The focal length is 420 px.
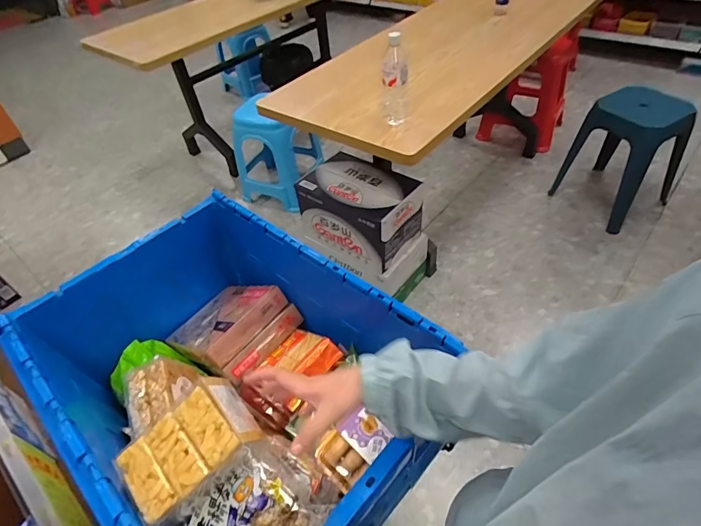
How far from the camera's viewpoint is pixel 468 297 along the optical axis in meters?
1.729

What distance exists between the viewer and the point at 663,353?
8.76 inches

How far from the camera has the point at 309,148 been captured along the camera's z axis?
2.340m

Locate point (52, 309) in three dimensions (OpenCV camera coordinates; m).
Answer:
(-0.492, 0.077, 0.691)

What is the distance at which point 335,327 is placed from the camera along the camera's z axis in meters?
0.744

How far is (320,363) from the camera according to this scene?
26.60 inches

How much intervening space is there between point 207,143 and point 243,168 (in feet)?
1.939

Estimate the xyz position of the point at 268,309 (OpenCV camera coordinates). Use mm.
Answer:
(-149, 86, 763)

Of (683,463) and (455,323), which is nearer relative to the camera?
(683,463)

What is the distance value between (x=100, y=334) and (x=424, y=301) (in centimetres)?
117.7

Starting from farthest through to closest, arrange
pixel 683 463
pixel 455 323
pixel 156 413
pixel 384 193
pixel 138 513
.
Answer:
pixel 455 323 → pixel 384 193 → pixel 156 413 → pixel 138 513 → pixel 683 463

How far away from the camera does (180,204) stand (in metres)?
2.191

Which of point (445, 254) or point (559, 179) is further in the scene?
point (559, 179)

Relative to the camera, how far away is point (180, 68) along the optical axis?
6.691ft

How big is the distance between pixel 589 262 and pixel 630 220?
45.3 centimetres

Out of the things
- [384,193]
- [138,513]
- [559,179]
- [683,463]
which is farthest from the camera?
[559,179]

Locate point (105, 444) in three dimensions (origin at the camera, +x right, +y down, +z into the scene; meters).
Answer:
(-0.326, 0.241, 0.556)

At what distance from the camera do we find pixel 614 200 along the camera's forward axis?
2269 millimetres

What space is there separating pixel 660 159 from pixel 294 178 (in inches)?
78.66

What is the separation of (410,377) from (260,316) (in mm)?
417

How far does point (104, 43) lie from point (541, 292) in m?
2.329

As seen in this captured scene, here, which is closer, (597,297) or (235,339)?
(235,339)

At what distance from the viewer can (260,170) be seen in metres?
2.454
